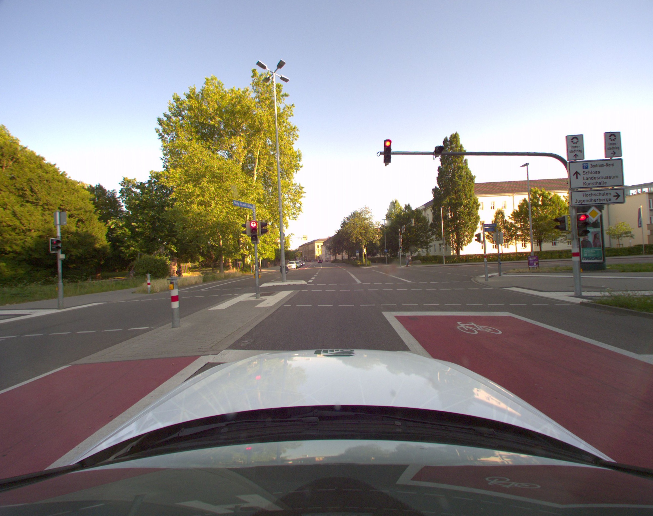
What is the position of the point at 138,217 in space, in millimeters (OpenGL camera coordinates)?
(-30153, 6097, -38256)

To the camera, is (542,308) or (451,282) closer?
(542,308)

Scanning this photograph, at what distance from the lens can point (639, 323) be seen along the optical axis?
218 inches

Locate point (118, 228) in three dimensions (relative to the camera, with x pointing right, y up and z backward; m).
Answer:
(-35.24, 4.57, -40.45)

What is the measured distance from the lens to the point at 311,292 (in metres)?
11.2

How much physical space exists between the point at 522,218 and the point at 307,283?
42627mm

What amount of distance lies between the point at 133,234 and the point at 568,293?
177 feet

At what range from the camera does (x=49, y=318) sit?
8.92 meters

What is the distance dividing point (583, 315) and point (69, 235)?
147 ft

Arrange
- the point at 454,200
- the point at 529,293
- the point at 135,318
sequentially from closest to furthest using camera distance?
the point at 135,318
the point at 529,293
the point at 454,200

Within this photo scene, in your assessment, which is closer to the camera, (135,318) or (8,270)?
(135,318)

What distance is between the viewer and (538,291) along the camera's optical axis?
1040 cm

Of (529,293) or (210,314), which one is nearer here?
(210,314)

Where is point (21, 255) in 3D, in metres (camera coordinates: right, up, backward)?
(-31.12, 0.08, -24.58)

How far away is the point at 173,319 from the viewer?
7.03 meters

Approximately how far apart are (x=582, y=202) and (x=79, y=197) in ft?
145

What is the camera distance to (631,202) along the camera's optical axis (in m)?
47.4

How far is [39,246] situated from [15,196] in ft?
26.7

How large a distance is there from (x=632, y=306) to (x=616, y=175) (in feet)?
17.1

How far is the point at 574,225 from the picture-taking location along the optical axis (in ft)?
57.5

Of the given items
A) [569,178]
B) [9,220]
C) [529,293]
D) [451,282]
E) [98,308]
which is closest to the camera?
[569,178]

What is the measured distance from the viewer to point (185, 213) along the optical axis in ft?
78.8

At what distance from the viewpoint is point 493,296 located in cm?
962
